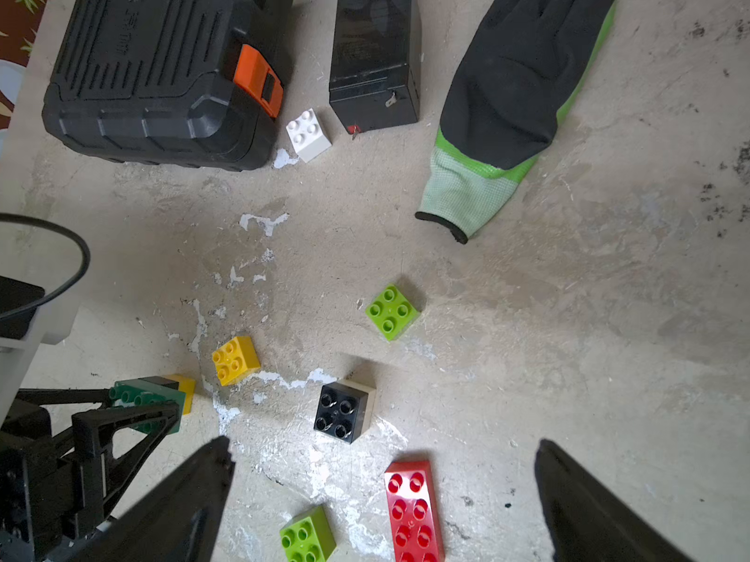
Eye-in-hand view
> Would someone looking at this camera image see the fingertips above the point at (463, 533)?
yes
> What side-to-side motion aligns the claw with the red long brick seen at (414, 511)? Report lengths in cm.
2.6 to the right
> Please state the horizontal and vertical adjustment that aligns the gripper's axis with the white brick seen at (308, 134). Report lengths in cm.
6.7 to the left and 6.9 up
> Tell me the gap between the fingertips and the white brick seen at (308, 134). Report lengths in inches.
11.1
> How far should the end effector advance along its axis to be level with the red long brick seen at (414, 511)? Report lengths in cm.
6.9
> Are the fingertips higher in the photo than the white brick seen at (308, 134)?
no
